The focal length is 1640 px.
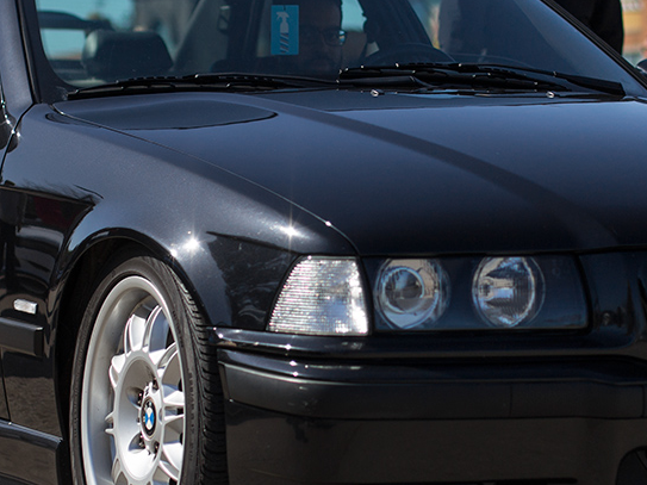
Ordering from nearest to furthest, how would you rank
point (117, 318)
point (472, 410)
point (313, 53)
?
1. point (472, 410)
2. point (117, 318)
3. point (313, 53)

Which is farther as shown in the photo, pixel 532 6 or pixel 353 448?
pixel 532 6

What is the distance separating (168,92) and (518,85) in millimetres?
869

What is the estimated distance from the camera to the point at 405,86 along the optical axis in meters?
3.93

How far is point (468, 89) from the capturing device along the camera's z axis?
3943mm

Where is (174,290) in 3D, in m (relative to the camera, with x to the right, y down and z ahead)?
(-0.29, 0.09, 3.19)

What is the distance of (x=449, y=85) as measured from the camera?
3.98 metres

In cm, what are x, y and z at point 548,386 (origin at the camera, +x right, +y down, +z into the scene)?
(40, 25, 288)

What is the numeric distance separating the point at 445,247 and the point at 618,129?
0.82m

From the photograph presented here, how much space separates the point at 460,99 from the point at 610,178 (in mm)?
681

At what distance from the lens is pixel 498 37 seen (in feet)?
14.3

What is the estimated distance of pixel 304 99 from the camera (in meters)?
3.75

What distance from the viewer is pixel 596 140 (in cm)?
346

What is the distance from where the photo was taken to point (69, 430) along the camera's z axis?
3.59 m

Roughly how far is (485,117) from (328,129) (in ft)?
1.29

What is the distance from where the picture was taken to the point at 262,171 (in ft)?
10.4

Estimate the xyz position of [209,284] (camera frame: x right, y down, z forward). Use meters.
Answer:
(-0.21, 0.08, 3.09)

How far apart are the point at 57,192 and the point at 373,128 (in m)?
0.71

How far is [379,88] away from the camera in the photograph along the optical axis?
3.91m

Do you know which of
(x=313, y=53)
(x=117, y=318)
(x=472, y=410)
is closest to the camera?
(x=472, y=410)

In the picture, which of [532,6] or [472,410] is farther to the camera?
[532,6]

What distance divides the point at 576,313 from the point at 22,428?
1.42 m

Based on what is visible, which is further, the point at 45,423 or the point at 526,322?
the point at 45,423
